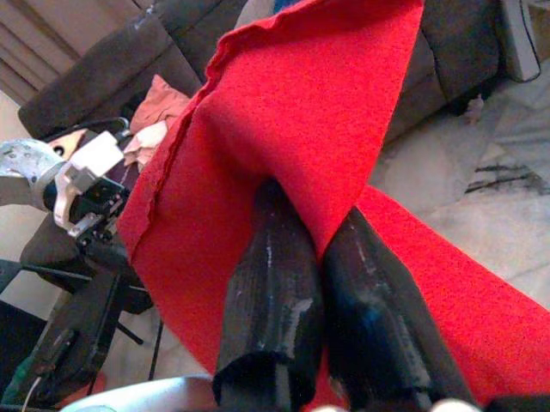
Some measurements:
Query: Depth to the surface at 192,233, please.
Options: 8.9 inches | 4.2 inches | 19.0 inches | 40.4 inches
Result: 4.2 inches
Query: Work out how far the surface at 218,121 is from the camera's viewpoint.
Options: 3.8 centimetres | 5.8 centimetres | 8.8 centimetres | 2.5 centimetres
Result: 8.8 centimetres
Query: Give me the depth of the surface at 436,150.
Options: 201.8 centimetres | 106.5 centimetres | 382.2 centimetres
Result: 106.5 centimetres
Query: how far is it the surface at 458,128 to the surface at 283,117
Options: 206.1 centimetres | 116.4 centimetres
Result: 116.4 centimetres
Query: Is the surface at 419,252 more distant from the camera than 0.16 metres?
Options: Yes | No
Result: No
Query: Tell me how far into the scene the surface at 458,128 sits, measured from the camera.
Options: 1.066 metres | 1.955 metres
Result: 1.066 metres
